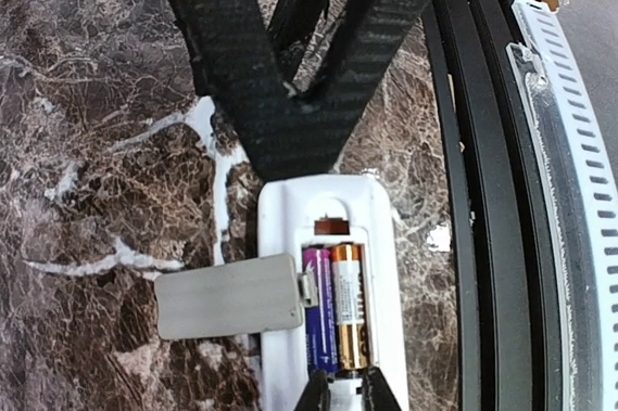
**A horizontal scan of the image sees the slotted white strip before the gold battery at x=345, y=262. At which edge, right or left, does the scan finish?**
Left

**In a horizontally flipped copy of this photo, which side of the slotted white strip would the gold battery at x=345, y=262 be on: left or right?**
Right

